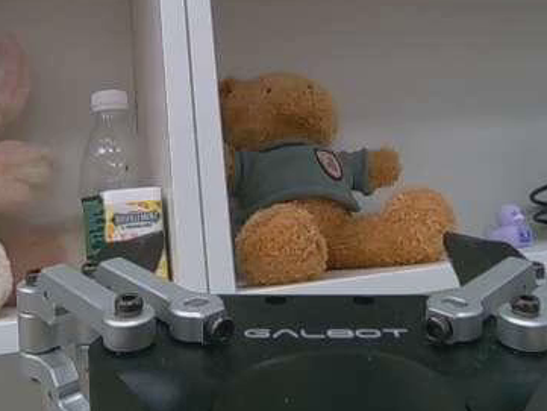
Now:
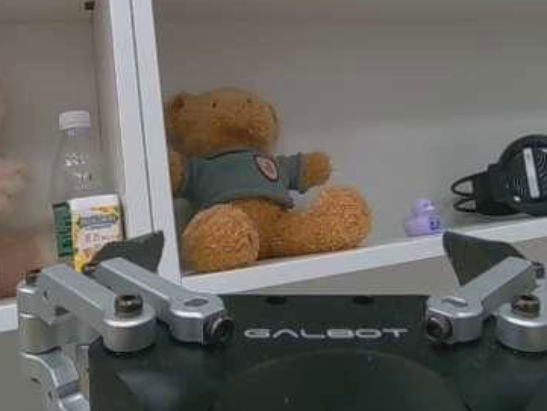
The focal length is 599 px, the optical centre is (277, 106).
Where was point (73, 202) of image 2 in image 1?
[107, 196]
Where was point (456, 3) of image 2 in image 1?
out of view
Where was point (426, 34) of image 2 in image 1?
[499, 22]
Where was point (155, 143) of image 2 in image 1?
[207, 126]
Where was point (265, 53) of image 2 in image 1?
[322, 37]
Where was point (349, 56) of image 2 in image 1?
[414, 44]
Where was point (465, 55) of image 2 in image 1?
[543, 47]
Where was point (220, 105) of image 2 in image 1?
[276, 90]
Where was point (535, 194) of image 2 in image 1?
out of view
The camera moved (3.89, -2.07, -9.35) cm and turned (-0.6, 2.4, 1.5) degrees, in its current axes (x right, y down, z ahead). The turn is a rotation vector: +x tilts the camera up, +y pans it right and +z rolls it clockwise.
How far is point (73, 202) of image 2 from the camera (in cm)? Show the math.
In image 1: (107, 196)
Lens distortion: small
Corrected for the turn = (107, 196) rotated by (0.6, -2.4, -1.5) degrees = (82, 196)
Parallax in x = 82 - 73 = 9 px, too small to triangulate
Depth ≈ 51.9 cm
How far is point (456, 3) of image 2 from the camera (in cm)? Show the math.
In image 1: out of view, so can't triangulate
Depth ≈ 90.0 cm
